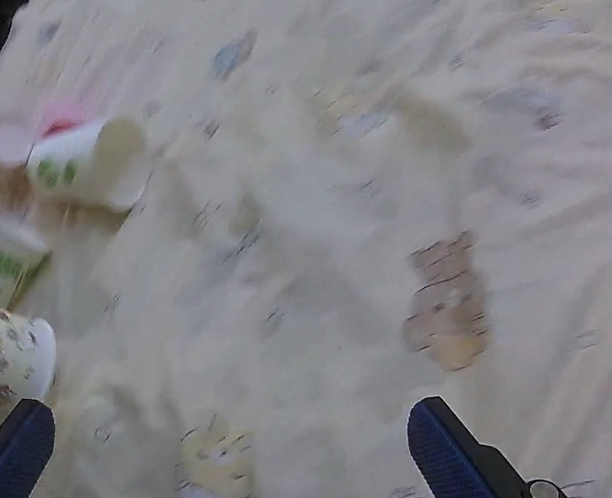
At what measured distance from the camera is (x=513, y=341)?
18.9 cm

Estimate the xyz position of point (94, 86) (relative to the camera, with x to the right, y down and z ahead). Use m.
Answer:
(-0.226, -0.186, 0.416)

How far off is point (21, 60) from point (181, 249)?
451mm

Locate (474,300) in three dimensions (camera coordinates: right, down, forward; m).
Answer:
(0.087, 0.025, 0.208)

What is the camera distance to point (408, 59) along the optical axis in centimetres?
29.7

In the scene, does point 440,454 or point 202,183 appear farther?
point 202,183

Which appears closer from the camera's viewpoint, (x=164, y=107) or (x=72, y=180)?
(x=72, y=180)

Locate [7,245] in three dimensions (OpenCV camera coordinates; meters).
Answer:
(-0.218, -0.006, 0.265)

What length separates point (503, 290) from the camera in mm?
204

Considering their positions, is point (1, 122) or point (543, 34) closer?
point (543, 34)

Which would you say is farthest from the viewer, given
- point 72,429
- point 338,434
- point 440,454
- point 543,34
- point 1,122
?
point 1,122

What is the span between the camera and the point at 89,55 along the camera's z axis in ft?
1.492

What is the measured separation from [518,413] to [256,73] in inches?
12.11

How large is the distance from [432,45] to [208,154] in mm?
192

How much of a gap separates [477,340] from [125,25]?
52.0cm

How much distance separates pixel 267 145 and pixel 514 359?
211 mm

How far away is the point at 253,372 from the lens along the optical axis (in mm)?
224

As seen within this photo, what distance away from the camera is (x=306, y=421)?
7.91 inches

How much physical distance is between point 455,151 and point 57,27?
1.930 ft

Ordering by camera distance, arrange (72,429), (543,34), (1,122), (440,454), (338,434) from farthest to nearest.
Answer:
(1,122), (543,34), (72,429), (338,434), (440,454)

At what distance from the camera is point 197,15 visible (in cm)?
41.5

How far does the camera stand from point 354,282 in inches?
9.28

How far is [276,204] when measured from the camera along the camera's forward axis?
27.5 cm
